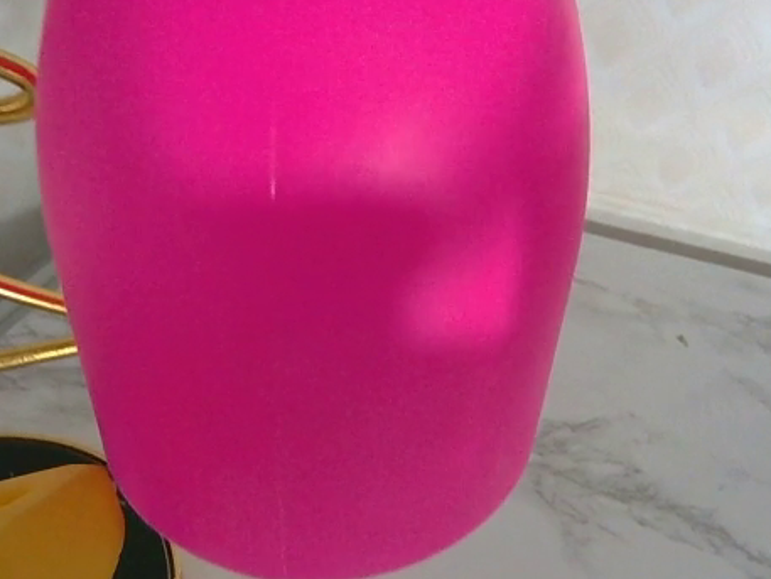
Question: what's the in-plane offset to the bottle located at (312, 103) from the tool tip's line
(Unit: cm)
Answer: 1.3 to the left, 5.8 up

